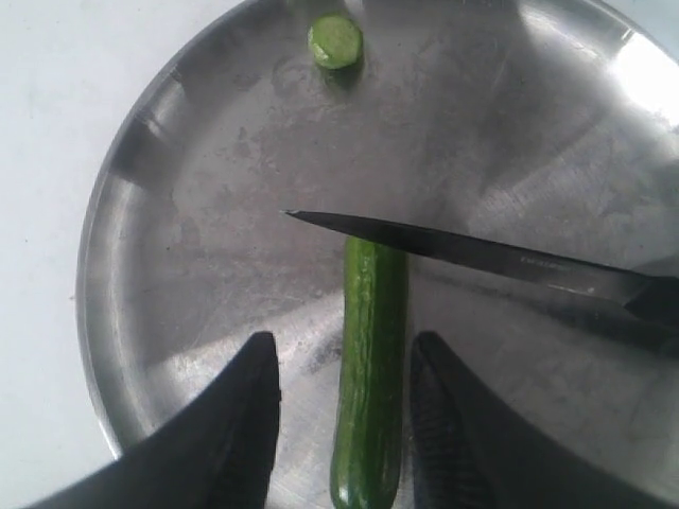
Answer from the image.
Q: If you measured from the camera, would the surface at 168,439 or the surface at 337,241 be closer?
A: surface at 168,439
Q: How much further from the lens than the surface at 463,244 is the surface at 16,182 (cm)? Just the number.
A: 4.7
Q: Need depth of the surface at 539,395 from the camera. Report lengths in cm. Just the number.
A: 19.1
Q: Depth estimate for the surface at 597,113, please. Report lengths in cm. Just the number.
A: 21.5
